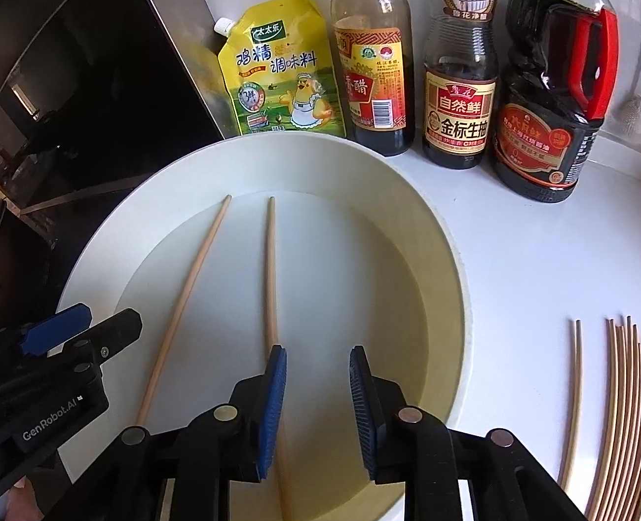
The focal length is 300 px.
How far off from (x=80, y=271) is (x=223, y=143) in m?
0.164

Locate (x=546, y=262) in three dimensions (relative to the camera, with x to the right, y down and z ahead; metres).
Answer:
(0.189, -0.003, 0.202)

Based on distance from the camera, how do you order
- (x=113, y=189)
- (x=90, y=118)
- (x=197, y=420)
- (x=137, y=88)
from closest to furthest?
1. (x=197, y=420)
2. (x=137, y=88)
3. (x=90, y=118)
4. (x=113, y=189)

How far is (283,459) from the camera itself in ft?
0.484

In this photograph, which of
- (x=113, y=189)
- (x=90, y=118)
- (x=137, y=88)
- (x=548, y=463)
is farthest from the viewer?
(x=113, y=189)

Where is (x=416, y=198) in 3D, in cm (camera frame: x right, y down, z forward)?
(5.2, -3.5, 15.9)

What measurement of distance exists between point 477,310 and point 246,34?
1.119 feet

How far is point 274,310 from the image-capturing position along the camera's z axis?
201mm

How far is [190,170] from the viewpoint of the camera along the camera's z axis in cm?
23.8

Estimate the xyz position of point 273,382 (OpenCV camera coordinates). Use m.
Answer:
(-0.016, 0.040, 0.094)

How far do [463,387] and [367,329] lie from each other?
86 millimetres

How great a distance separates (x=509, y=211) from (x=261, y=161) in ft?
0.726

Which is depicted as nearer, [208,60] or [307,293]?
[307,293]

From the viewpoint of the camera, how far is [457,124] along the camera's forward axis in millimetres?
225

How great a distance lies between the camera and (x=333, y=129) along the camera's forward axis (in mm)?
313

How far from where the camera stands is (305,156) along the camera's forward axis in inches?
8.67

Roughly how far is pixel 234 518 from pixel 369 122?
0.330 metres

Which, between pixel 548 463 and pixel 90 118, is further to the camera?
pixel 90 118

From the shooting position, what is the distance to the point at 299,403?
0.546ft

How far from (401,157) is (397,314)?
183 mm

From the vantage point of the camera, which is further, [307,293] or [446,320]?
[307,293]

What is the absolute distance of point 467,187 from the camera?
0.258m

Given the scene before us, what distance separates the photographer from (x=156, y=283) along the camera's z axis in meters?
0.239
